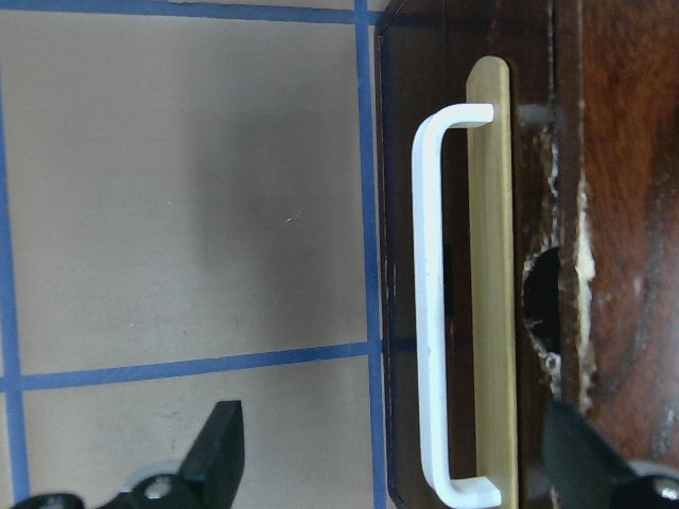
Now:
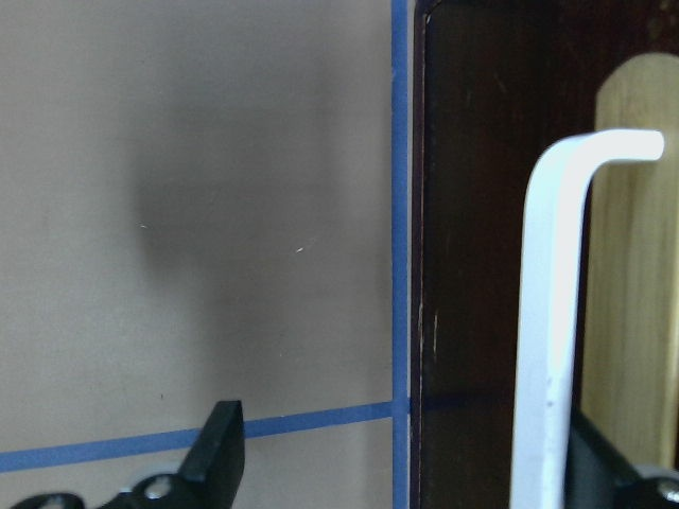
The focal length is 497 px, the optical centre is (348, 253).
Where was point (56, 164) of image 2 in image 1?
[109, 157]
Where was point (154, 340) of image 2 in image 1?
[180, 288]
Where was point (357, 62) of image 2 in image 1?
[329, 74]
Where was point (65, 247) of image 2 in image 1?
[115, 217]
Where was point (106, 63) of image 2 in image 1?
[144, 83]
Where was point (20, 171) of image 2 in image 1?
[84, 162]
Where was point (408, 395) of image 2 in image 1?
[381, 337]
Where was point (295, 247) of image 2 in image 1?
[285, 217]
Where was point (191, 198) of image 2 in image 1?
[206, 180]
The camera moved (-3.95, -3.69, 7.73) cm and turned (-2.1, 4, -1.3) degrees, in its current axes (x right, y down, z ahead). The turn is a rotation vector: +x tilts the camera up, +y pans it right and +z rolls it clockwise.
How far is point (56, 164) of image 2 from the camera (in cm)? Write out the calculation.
In image 1: (109, 157)
Lens distortion: small
Corrected for the turn = (109, 157) rotated by (2.1, -4, 1.3) degrees = (65, 128)
Parallax in y = 128 − 164 = -36 px
Pixels from centre = 128 − 253 = -125 px
Depth = (focal length × move down − pixels from centre × move ahead) / parallax = (497 × (-3.69) − (-125) × 7.73) / (-36) = (-1833.93 − (-966.25)) / (-36) = -867.68 / (-36) = 24.1 cm
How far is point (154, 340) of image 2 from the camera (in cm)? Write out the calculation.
In image 1: (180, 288)
Lens distortion: small
Corrected for the turn = (180, 288) rotated by (2.1, -4, 1.3) degrees = (140, 266)
Parallax in y = 266 − 340 = -74 px
Pixels from centre = 266 − 253 = 13 px
Depth = (focal length × move down − pixels from centre × move ahead) / parallax = (497 × (-3.69) − 13 × 7.73) / (-74) = (-1833.93 − 100.49) / (-74) = -1934.42 / (-74) = 26.1 cm
